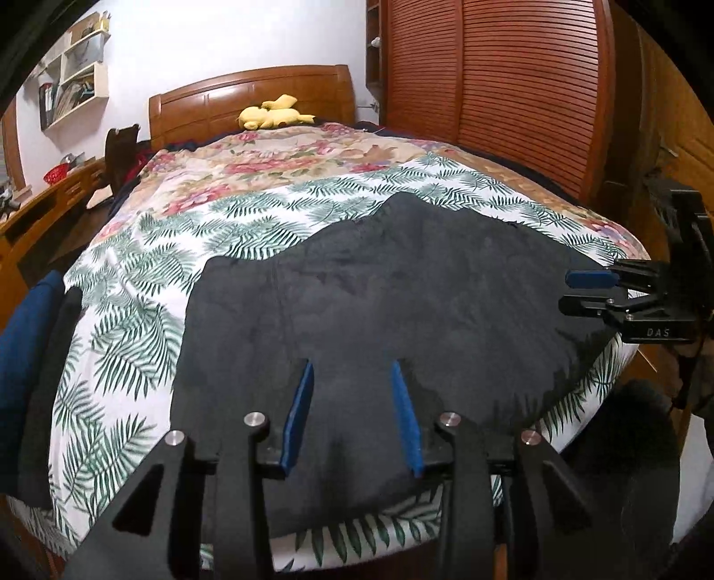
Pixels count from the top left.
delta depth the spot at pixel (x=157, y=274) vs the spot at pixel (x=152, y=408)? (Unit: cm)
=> 19cm
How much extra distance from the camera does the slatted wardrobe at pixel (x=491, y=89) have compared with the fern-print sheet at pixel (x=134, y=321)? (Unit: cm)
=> 50cm
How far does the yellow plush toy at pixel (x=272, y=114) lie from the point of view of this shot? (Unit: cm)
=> 141cm
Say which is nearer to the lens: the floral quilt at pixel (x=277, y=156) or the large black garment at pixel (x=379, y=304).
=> the large black garment
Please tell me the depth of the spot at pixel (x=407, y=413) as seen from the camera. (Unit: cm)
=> 8cm
